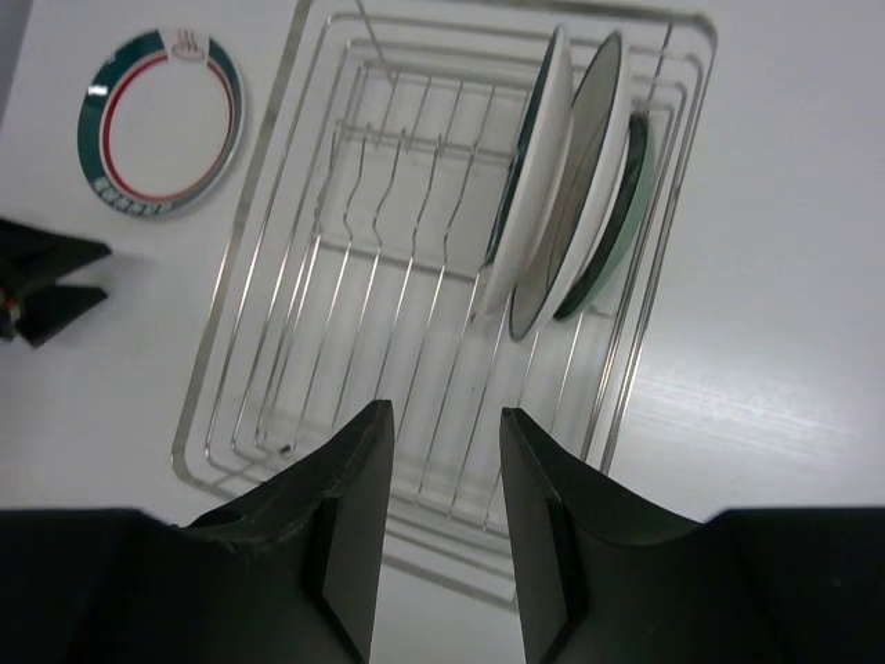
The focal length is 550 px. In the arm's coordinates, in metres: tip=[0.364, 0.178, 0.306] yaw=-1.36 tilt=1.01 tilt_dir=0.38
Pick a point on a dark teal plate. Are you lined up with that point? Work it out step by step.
Dark teal plate: pixel (625, 208)
Spot straight below the gripper: (543, 411)
Offset right in the image: about 0.062 m
Offset up in the image: about 0.114 m
Image right, in the arm's axes = (cos(yaw), sin(yaw)) = (cos(-1.36), sin(-1.36)) = (0.209, -0.978)
Image up, in the arm's axes = (-sin(yaw), cos(yaw)) = (0.978, 0.209)
Move = offset right * image right + offset up * image up = 0.062 * (0.209, -0.978) + 0.114 * (0.978, 0.209) = (0.124, -0.037) m
Goal = tip + move = (0.364, 0.178) + (0.124, -0.037) = (0.488, 0.141) m
Distance to move = sqrt(0.124^2 + (-0.037)^2) = 0.129 m
Lined up (within 0.02 m)? 0.129 >= 0.02, so no
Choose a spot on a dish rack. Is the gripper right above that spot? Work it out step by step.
Dish rack: pixel (209, 350)
Spot straight below the gripper: (543, 411)
Offset right in the image: about -0.320 m
Offset up in the image: about 0.059 m
Image right, in the arm's axes = (cos(yaw), sin(yaw)) = (cos(-1.36), sin(-1.36)) = (0.209, -0.978)
Image up, in the arm's axes = (-sin(yaw), cos(yaw)) = (0.978, 0.209)
Move = offset right * image right + offset up * image up = -0.320 * (0.209, -0.978) + 0.059 * (0.978, 0.209) = (-0.009, 0.325) m
Goal = tip + move = (0.364, 0.178) + (-0.009, 0.325) = (0.355, 0.503) m
Distance to move = sqrt((-0.009)^2 + 0.325^2) = 0.325 m
Lined up (within 0.02 m)? 0.325 >= 0.02, so no
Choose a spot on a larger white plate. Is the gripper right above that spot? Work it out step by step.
Larger white plate: pixel (580, 194)
Spot straight below the gripper: (543, 411)
Offset right in the image: about 0.038 m
Offset up in the image: about 0.111 m
Image right, in the arm's axes = (cos(yaw), sin(yaw)) = (cos(-1.36), sin(-1.36)) = (0.209, -0.978)
Image up, in the arm's axes = (-sin(yaw), cos(yaw)) = (0.978, 0.209)
Move = offset right * image right + offset up * image up = 0.038 * (0.209, -0.978) + 0.111 * (0.978, 0.209) = (0.117, -0.014) m
Goal = tip + move = (0.364, 0.178) + (0.117, -0.014) = (0.481, 0.164) m
Distance to move = sqrt(0.117^2 + (-0.014)^2) = 0.118 m
Lined up (within 0.02 m)? 0.118 >= 0.02, so no
